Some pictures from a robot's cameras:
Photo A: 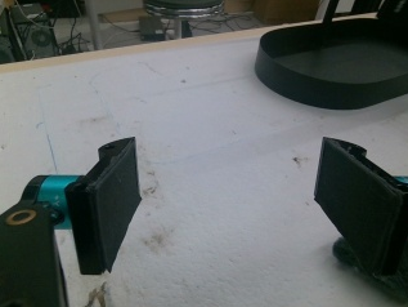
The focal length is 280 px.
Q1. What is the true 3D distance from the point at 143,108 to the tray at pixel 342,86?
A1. 193 millimetres

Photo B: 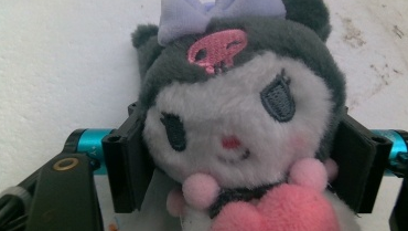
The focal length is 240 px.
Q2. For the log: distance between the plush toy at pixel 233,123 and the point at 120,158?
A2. 34 millimetres

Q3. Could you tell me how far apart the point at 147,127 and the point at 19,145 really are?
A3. 68 millimetres

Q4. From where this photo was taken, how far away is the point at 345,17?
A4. 142 millimetres

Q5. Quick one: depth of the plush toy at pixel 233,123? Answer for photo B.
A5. 63 millimetres

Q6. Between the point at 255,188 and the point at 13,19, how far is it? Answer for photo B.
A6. 148 millimetres

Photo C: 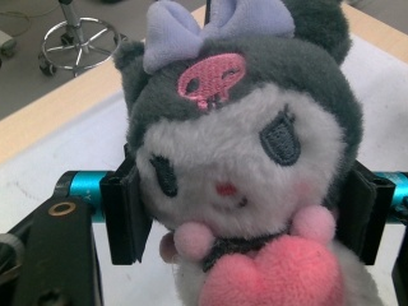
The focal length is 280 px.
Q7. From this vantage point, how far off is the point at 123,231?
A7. 79 millimetres

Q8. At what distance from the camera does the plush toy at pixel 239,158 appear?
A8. 68 millimetres

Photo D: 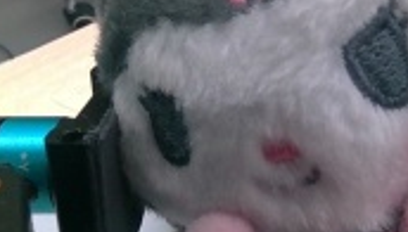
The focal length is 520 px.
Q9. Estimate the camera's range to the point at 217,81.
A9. 71 millimetres

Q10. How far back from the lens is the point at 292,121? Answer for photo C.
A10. 69 millimetres

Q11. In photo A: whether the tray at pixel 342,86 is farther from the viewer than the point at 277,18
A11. no

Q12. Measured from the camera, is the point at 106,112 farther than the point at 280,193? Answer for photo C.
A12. yes

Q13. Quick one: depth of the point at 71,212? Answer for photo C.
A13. 68 millimetres

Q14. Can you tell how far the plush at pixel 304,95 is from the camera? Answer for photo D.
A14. 67 millimetres

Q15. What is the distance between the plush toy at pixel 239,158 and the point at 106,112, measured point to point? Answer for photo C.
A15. 322 millimetres

